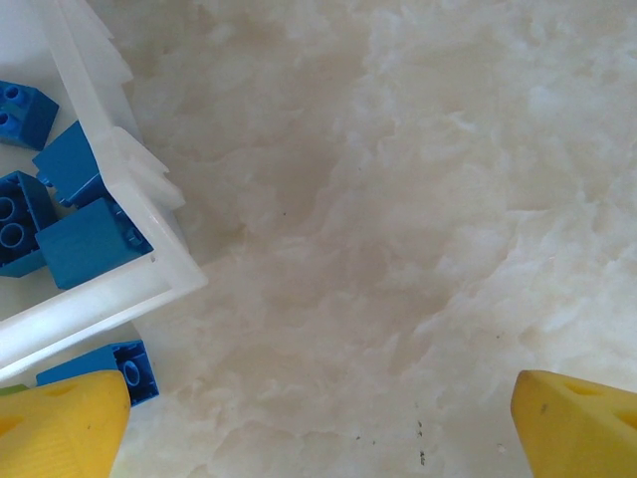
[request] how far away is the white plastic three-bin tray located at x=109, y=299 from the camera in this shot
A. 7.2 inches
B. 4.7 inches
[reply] A
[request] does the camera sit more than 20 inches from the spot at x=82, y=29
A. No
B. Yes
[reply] A
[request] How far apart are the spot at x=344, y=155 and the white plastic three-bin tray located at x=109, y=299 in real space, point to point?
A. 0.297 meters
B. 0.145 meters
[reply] B
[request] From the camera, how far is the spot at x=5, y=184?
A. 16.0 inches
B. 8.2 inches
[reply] B
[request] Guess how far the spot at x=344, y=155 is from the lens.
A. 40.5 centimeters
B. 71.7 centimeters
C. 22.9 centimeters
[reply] C
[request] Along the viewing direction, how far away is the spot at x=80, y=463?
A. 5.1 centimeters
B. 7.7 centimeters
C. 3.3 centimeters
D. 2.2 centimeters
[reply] B
